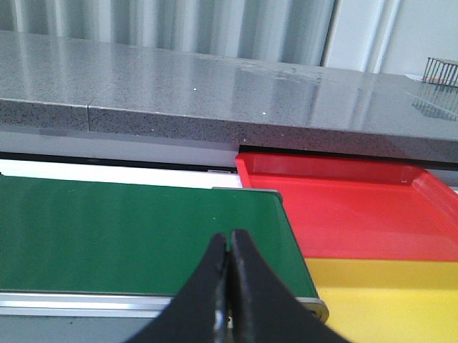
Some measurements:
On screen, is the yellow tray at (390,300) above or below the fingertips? Below
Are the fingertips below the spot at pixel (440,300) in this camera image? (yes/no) No
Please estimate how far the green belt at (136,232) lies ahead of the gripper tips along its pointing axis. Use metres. ~0.164 metres
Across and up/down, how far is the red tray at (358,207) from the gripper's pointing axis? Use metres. Right: 0.185 metres; down: 0.171 metres
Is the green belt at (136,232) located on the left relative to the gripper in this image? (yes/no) Yes
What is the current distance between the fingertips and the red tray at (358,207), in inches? ~17.4 inches
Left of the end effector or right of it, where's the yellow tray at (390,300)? Right
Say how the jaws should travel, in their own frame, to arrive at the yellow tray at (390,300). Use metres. Right: 0.160 metres; down: 0.184 metres; forward: 0.189 metres
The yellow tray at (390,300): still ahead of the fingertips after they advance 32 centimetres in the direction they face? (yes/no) No
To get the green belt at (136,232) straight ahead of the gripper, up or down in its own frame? Down
